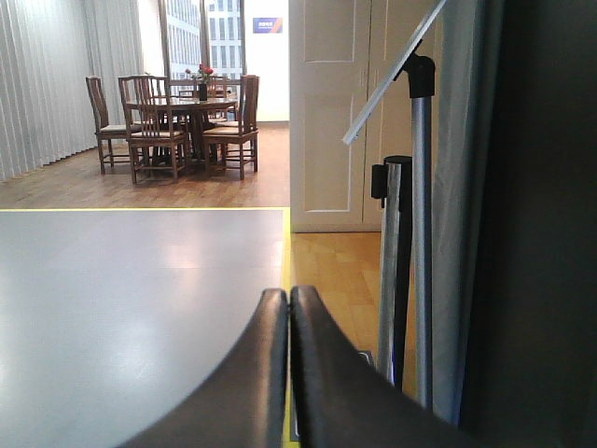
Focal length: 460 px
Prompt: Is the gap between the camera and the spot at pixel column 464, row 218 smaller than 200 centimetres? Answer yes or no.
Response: Yes

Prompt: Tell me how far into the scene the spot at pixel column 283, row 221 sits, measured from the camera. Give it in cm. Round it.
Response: 350 centimetres

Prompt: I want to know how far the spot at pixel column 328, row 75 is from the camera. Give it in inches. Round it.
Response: 116 inches

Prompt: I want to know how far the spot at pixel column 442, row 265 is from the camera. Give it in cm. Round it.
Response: 116 centimetres

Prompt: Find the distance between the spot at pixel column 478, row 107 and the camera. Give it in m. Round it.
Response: 1.06 metres

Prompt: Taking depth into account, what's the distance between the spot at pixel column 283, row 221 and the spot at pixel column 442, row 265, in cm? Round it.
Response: 238 centimetres

